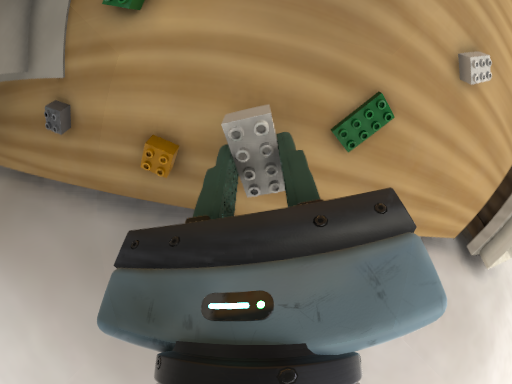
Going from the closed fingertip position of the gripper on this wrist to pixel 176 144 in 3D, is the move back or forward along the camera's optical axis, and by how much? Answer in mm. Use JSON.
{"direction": "forward", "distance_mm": 42}

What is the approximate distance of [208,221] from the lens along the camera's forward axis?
71 mm

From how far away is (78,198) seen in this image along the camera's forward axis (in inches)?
9.80

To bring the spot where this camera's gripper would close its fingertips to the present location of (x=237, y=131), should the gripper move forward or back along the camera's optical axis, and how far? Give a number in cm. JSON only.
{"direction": "back", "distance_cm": 2.6}

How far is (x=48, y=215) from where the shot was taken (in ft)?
0.67

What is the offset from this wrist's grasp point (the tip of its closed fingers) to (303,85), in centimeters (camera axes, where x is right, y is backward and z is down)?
(4.0, -0.4, -5.9)

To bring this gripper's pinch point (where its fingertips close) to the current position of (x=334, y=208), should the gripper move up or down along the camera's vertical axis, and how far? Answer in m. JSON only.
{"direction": "down", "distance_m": 0.037}

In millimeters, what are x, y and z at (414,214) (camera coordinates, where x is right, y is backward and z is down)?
(264, -264, 37)

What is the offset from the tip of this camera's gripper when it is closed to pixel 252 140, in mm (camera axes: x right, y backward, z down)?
(-3, 21, -1)

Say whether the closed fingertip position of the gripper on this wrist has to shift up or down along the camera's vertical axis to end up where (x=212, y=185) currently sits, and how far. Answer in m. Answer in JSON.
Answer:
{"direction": "down", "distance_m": 0.028}

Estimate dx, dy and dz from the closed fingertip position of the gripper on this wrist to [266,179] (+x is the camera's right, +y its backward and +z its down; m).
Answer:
(0.007, 0.000, 0.023)

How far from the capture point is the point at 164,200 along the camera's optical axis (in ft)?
0.81

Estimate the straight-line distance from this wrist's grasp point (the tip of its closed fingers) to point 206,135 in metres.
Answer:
0.07

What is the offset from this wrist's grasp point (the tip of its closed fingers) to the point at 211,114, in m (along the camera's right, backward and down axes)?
(-0.041, -0.023, -0.039)

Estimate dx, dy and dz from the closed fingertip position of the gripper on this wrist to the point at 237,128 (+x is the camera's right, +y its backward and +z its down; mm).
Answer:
(-12, 31, -7)

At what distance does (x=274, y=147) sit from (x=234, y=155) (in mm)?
28

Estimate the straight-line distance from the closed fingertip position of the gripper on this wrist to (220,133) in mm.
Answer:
55

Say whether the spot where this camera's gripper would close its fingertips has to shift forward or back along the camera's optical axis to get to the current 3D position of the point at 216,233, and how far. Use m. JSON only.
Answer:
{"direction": "back", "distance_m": 0.083}

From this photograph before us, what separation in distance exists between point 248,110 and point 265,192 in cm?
6.3

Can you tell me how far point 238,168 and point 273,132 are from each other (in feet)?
0.12
